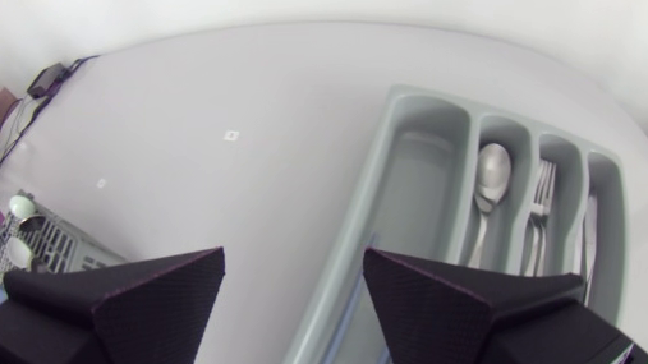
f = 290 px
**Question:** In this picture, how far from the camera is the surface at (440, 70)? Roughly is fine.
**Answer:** 36 centimeters

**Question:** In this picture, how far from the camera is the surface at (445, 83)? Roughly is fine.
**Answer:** 34 centimeters

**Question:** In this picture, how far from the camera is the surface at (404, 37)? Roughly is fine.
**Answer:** 40 centimeters

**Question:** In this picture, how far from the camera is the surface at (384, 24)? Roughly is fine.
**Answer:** 43 centimeters

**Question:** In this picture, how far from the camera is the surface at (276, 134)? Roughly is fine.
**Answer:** 34 centimeters

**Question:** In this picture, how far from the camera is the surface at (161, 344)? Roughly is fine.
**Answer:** 6 centimeters

